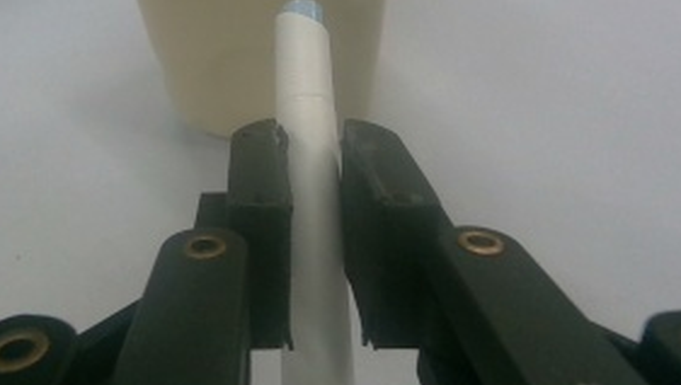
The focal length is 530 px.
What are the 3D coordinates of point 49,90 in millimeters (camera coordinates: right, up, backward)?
(-135, 47, -228)

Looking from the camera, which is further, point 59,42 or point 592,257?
point 59,42

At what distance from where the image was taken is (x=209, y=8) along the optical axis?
15.5 cm

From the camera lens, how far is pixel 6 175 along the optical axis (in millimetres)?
200

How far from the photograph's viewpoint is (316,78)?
11.0 centimetres

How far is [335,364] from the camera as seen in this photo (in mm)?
87

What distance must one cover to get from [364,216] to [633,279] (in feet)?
0.48

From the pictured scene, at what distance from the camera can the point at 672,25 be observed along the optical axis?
26.7 cm

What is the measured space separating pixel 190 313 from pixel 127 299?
132 mm

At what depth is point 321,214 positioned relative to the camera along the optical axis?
0.313 ft

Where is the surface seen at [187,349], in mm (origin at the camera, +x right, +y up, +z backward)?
(-16, -17, -54)

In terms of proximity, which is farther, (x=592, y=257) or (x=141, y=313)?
(x=592, y=257)

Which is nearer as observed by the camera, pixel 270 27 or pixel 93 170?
pixel 270 27

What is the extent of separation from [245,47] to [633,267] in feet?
0.50

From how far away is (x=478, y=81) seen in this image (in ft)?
0.79

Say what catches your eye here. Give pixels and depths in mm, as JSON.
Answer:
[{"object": "white stick", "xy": [311, 194], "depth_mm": 96}]

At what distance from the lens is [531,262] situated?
0.238 feet

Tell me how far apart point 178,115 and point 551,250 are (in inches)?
6.17
